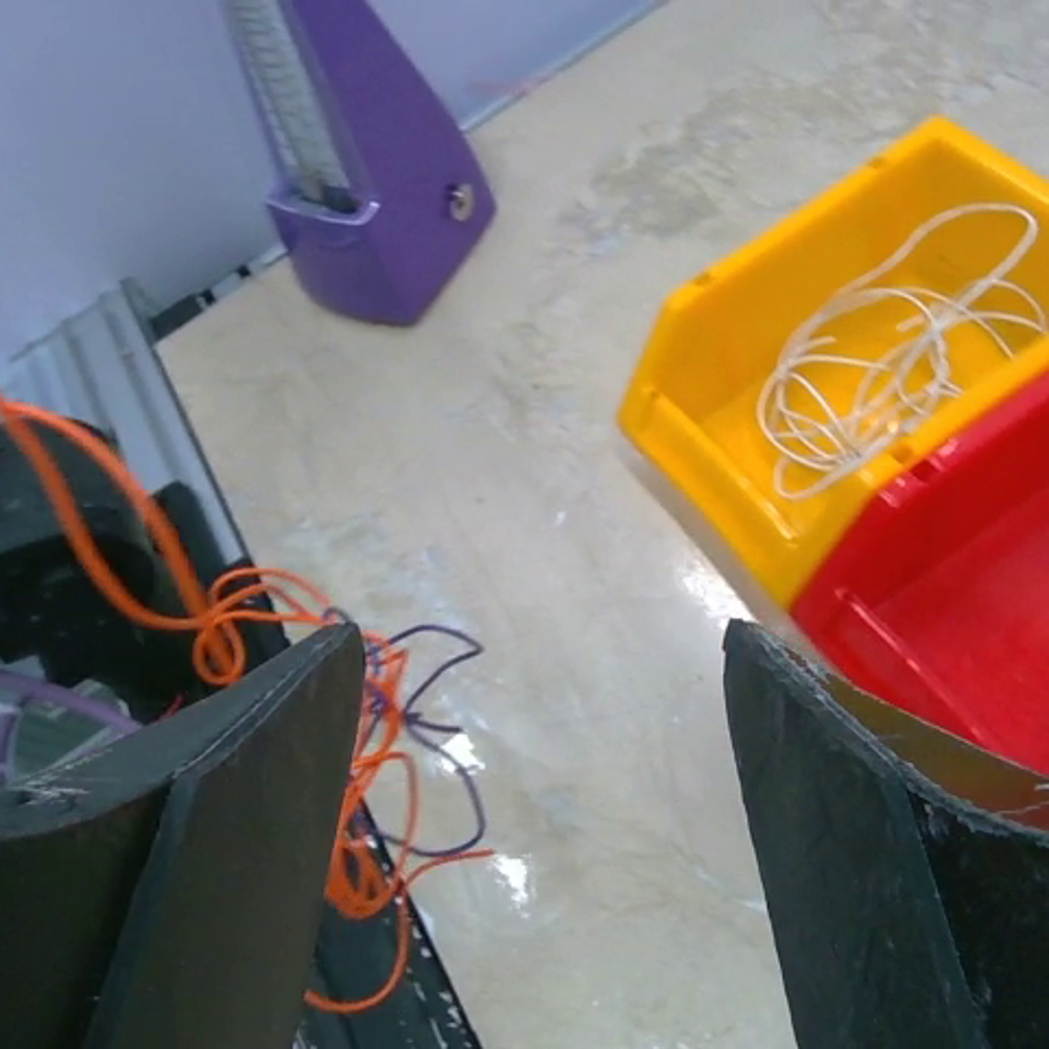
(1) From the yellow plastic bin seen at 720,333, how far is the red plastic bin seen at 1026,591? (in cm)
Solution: 16.2 centimetres
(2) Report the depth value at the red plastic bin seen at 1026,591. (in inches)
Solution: 13.2 inches
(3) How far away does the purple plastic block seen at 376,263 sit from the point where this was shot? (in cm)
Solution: 45.9 centimetres
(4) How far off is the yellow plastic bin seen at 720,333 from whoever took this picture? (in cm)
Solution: 37.4 centimetres
